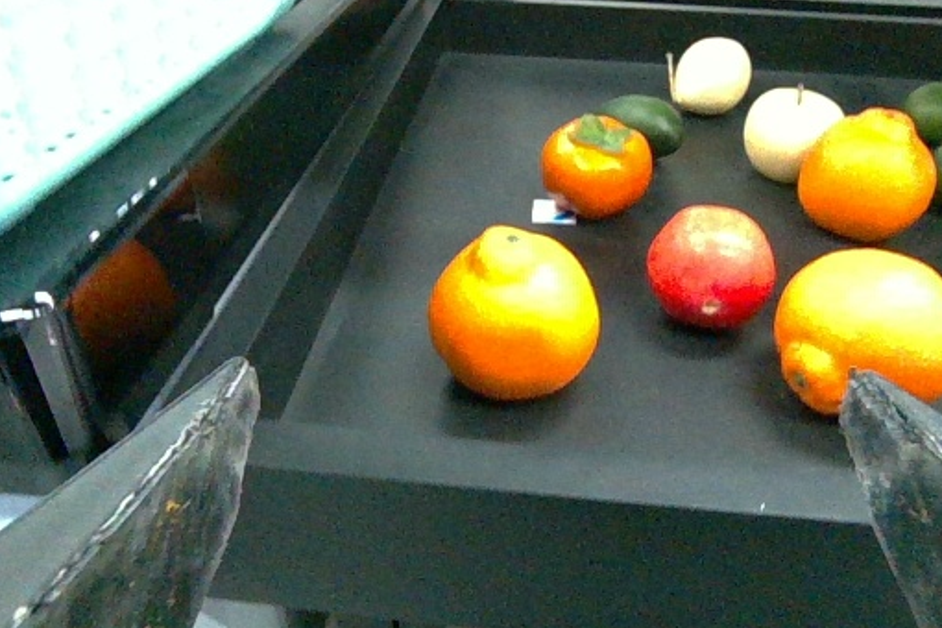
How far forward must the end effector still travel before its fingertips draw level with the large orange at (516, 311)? 0.234 metres
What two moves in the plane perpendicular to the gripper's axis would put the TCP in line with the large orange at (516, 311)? right 0.009 metres; down 0.157 metres
